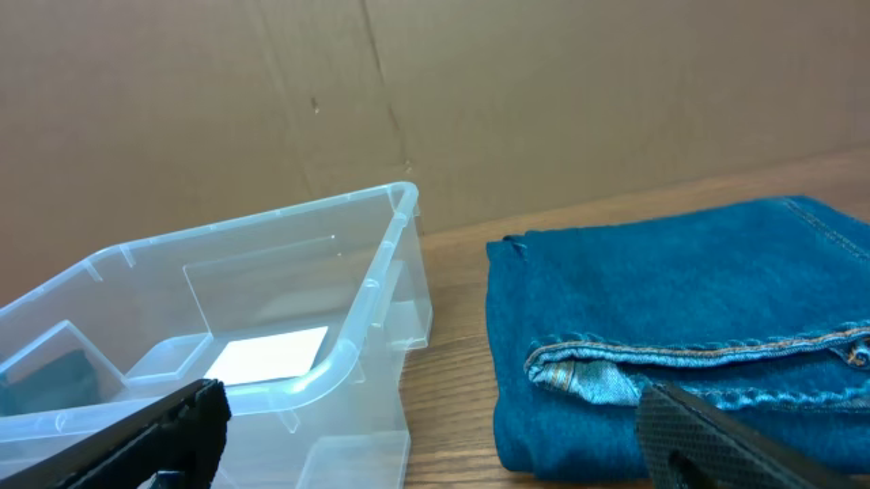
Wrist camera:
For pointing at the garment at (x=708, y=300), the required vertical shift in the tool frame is down.
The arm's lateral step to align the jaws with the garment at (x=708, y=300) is 189 mm to the right.
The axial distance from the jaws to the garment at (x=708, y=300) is 186 mm.
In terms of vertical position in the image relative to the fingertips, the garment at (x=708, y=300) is further up.
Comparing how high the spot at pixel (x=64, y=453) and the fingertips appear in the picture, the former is lower.
